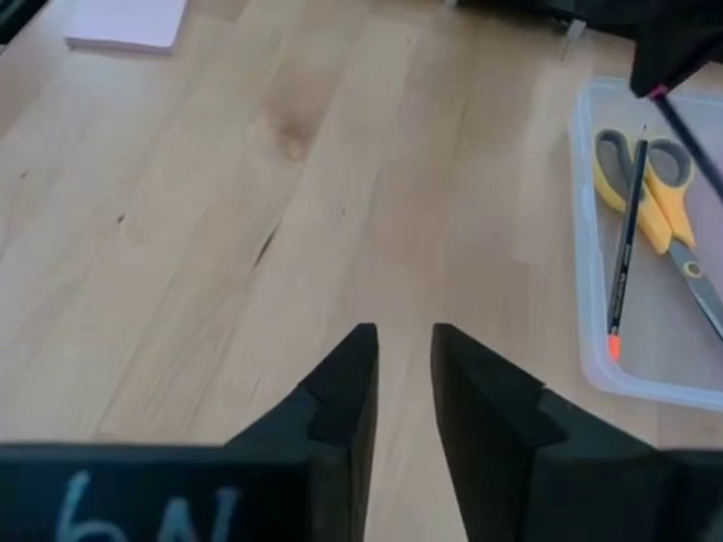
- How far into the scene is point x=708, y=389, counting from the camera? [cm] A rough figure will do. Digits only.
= 28
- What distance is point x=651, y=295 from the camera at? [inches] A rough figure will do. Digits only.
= 12
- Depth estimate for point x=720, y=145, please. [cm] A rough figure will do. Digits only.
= 36
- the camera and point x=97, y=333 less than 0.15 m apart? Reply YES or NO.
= NO.
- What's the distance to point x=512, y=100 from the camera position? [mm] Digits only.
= 367
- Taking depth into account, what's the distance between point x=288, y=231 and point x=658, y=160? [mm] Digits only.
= 269
